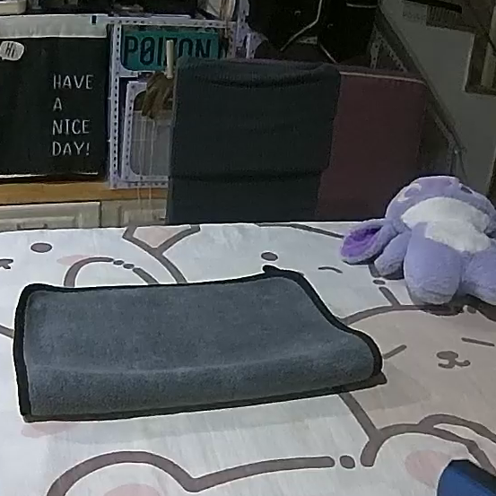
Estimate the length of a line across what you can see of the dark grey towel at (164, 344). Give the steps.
Physical size ≈ 31.2 cm
Opposite edges: (14, 356), (358, 330)
Apparent size = √((358 - 14)² + (356 - 330)²) = 345 px
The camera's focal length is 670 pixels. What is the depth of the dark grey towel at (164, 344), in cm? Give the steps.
Distance = focal length × physical size / apparent size = 670 × 31.2 / 345 = 60.6 cm
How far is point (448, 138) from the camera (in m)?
2.570
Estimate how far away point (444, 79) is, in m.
2.425
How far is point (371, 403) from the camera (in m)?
0.561
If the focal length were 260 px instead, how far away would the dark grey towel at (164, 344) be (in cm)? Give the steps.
Distance = focal length × physical size / apparent size = 260 × 31.2 / 345 = 23.5 cm
